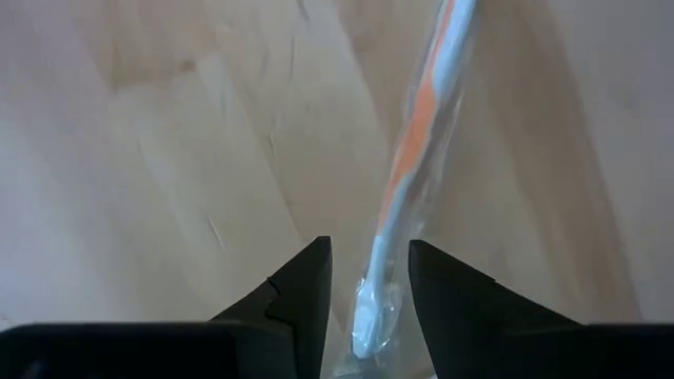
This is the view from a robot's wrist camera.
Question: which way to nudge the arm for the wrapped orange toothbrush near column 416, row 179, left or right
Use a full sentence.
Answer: In this image, the wrapped orange toothbrush near column 416, row 179 sits on the gripper's right.

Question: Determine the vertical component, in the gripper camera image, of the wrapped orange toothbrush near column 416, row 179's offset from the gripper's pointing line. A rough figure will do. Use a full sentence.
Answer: The up/down offset of the wrapped orange toothbrush near column 416, row 179 from the tool axis, in the gripper's own frame, is 14 millimeters up.

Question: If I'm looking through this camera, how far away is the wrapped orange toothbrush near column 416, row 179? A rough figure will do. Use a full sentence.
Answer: The wrapped orange toothbrush near column 416, row 179 has a depth from the camera of 136 millimeters.

